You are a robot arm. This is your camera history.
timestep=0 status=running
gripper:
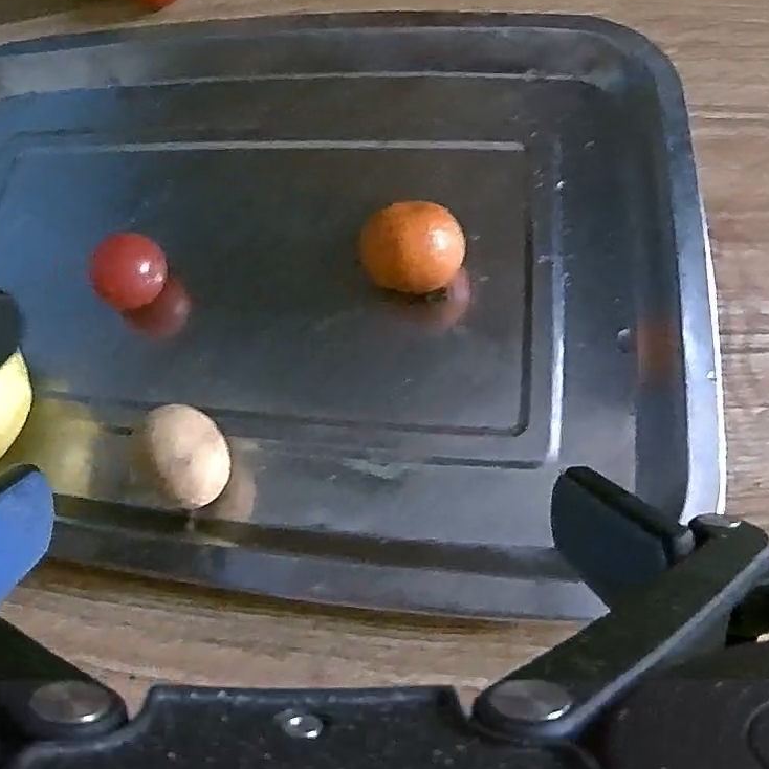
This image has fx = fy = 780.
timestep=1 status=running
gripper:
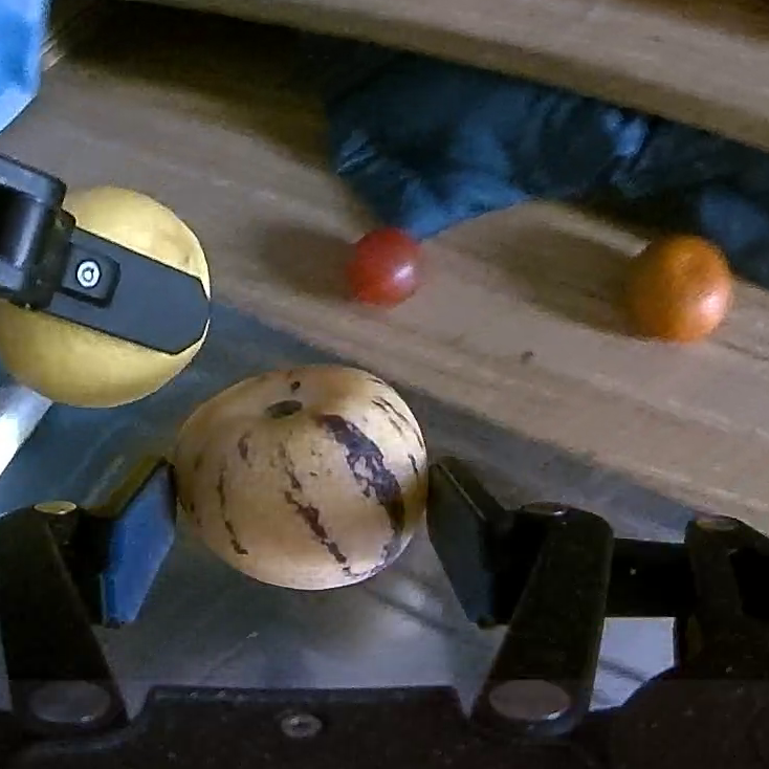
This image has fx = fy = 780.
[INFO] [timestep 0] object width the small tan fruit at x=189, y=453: 0.8 inches.
